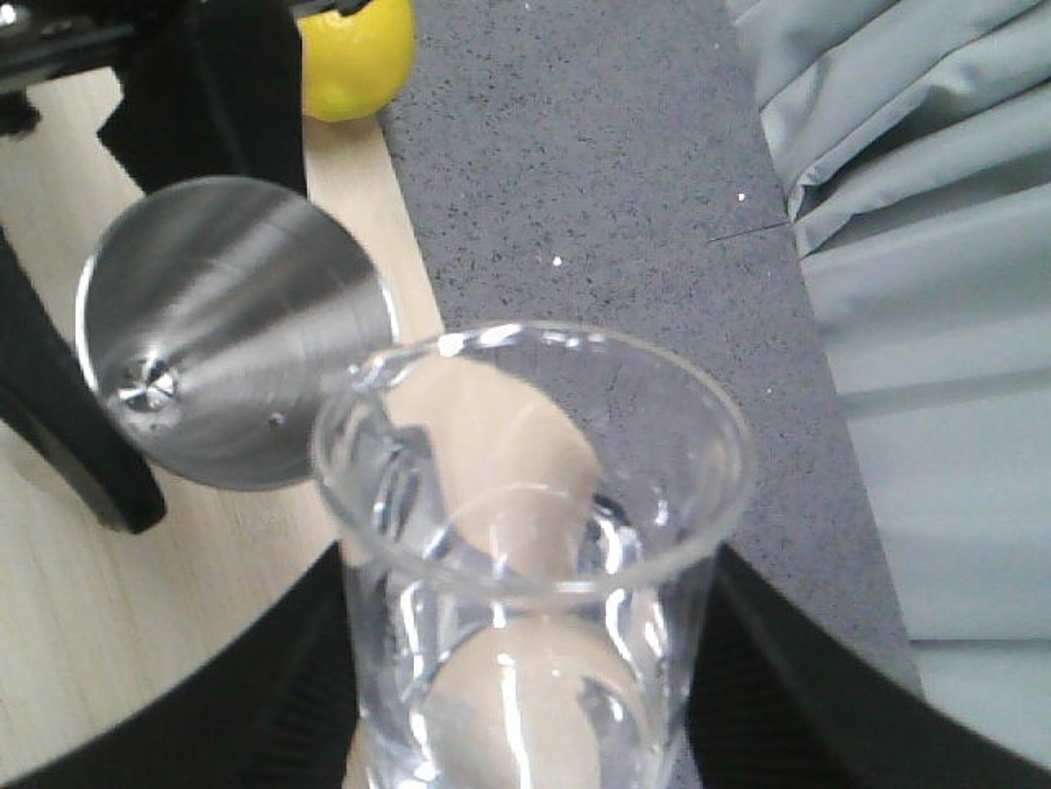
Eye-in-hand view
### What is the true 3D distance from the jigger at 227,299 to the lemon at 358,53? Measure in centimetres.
19.1

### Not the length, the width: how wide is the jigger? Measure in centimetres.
4.3

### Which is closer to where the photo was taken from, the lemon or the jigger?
jigger

